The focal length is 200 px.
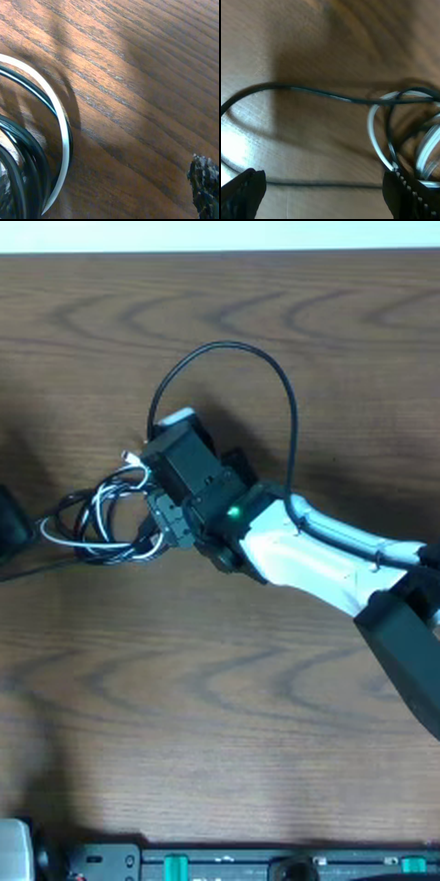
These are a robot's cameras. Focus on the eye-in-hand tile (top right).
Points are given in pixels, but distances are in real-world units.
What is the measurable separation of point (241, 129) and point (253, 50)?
2.30 inches

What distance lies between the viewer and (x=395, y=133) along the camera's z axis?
178 millimetres

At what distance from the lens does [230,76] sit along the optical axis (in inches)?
5.54

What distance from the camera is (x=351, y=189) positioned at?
7.06 inches

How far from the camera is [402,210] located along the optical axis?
8.3cm

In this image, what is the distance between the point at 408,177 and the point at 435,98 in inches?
4.73

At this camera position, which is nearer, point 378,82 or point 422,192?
point 422,192

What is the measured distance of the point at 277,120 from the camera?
0.504ft

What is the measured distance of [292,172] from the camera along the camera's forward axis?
0.539 feet

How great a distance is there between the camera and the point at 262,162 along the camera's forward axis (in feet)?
0.516

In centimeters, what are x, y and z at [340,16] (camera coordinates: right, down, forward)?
(0.7, -6.9, 14.9)

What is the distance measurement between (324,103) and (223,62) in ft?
0.255

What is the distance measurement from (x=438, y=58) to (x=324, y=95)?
0.341ft

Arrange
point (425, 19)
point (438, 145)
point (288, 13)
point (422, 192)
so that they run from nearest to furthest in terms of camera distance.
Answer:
1. point (422, 192)
2. point (288, 13)
3. point (425, 19)
4. point (438, 145)

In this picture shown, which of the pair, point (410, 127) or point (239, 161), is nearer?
point (239, 161)

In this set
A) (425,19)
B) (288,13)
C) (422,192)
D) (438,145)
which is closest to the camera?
(422,192)

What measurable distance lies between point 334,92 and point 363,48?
0.041 meters

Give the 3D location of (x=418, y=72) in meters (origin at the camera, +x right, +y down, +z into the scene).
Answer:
(0.074, -0.031, 0.172)

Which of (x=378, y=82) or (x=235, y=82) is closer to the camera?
(x=235, y=82)

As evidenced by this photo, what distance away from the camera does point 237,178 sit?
0.079m

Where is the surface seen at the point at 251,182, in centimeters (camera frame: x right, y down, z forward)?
(-3.4, 3.1, 8.5)

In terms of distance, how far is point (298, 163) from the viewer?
0.164m

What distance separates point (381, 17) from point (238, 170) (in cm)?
16.2
